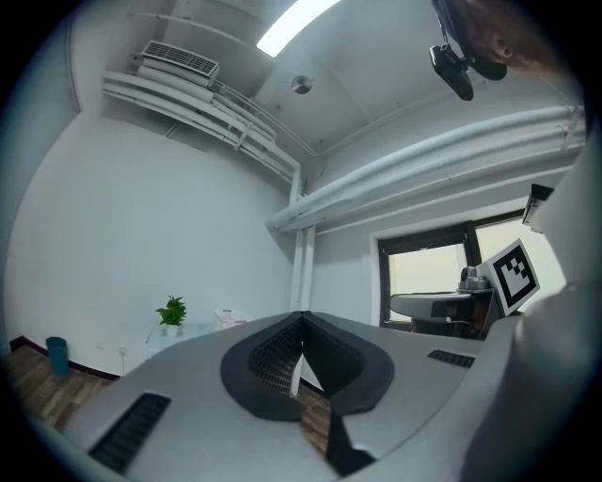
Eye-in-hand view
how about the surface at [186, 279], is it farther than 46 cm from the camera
yes

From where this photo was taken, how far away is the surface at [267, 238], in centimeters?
roughly 186.0 cm

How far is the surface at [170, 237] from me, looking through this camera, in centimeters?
roughly 108.1 cm

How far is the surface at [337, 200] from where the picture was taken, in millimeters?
roughly 1283 mm

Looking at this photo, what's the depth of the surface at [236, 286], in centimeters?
roughly 145.9 cm

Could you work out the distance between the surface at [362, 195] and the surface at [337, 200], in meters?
roughly 0.247 m

